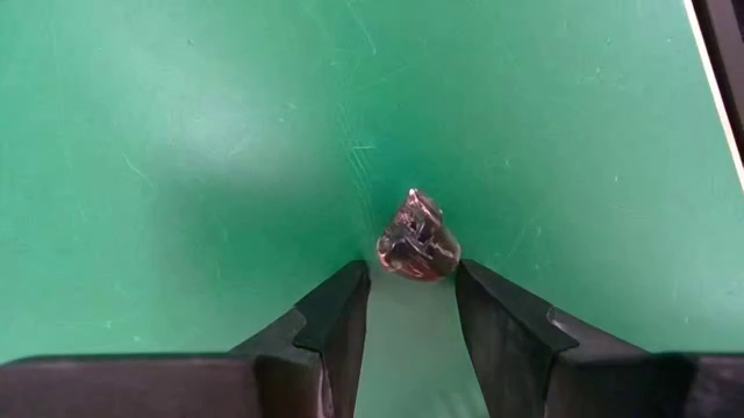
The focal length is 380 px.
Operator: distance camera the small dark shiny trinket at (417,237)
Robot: Roughly 9.8 centimeters
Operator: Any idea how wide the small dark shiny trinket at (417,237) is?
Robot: Roughly 2.2 centimeters
